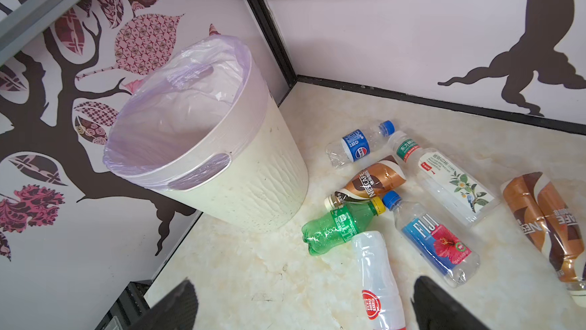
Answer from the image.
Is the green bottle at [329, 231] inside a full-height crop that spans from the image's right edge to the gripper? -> yes
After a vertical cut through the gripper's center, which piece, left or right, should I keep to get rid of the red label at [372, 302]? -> left
